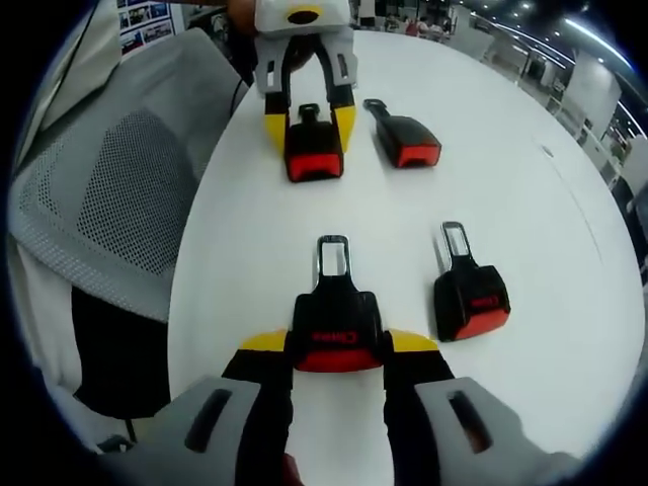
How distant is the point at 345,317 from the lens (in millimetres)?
118

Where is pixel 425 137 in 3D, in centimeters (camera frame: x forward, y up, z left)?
(18.6, 10.9, -9.8)

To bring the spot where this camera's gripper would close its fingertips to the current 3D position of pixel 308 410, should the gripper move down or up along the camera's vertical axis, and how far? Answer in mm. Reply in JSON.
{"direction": "down", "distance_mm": 48}

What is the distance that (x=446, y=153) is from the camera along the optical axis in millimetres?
239

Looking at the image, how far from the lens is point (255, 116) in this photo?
282 mm

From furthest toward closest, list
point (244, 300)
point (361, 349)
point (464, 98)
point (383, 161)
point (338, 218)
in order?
point (464, 98) > point (383, 161) > point (338, 218) > point (244, 300) > point (361, 349)

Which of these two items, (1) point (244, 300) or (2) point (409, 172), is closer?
(1) point (244, 300)

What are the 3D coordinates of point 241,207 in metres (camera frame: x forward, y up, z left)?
(0.190, 0.034, 0.084)

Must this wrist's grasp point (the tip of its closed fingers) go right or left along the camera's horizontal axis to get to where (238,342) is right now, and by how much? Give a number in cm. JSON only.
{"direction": "left", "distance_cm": 6.9}

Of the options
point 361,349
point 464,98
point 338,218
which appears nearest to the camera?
point 361,349

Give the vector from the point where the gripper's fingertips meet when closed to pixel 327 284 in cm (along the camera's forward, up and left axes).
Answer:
(1.2, 3.5, 0.6)

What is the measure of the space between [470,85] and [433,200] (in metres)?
0.550

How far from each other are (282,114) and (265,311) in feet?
0.552

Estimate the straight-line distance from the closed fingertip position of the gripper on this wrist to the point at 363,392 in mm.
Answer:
42

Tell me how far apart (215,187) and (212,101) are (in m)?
0.223

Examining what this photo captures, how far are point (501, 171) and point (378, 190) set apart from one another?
221 millimetres

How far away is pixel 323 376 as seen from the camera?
12.1 cm

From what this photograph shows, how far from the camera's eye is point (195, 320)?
13.6 cm

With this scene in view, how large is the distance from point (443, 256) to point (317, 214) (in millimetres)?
115

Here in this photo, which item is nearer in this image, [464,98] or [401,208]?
[401,208]

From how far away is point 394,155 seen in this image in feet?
0.631

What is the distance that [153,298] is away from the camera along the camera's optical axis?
13.3 cm

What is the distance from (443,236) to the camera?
162 mm

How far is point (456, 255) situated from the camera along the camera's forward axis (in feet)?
0.483

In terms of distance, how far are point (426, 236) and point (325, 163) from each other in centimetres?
10.9

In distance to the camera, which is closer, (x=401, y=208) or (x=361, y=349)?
(x=361, y=349)

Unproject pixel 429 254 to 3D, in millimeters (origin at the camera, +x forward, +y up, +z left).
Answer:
(165, -9, -83)
